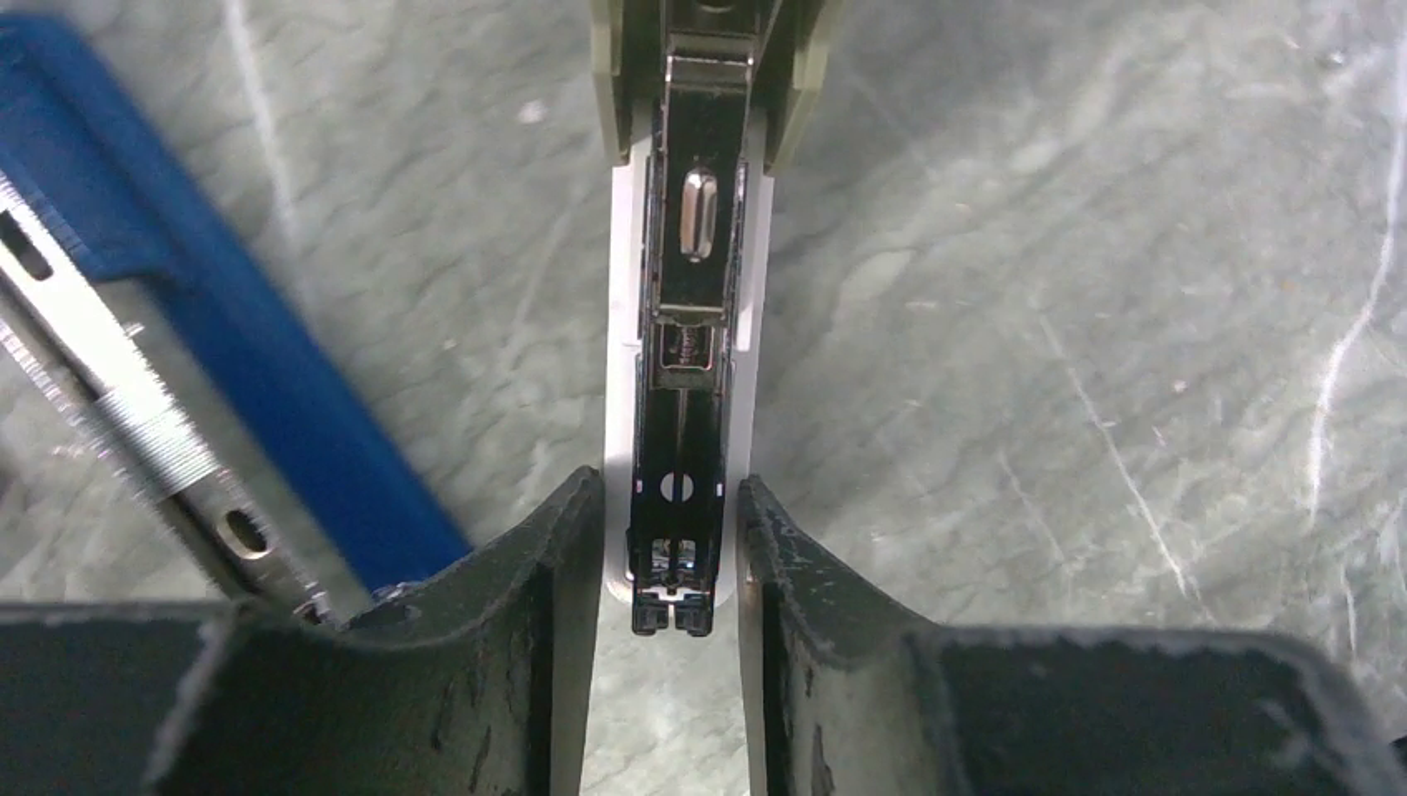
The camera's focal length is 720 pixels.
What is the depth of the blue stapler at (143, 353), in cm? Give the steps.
Real span ≈ 4.0 cm
Edges: (66, 414), (256, 266)
Span in the image = √((256 - 66)² + (414 - 266)²) = 241 px
Distance = focal length · real span / span in the image = 720 · 4.0 / 241 = 12.0 cm
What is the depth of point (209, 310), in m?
0.13
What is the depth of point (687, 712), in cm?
17.4
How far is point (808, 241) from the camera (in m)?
0.15
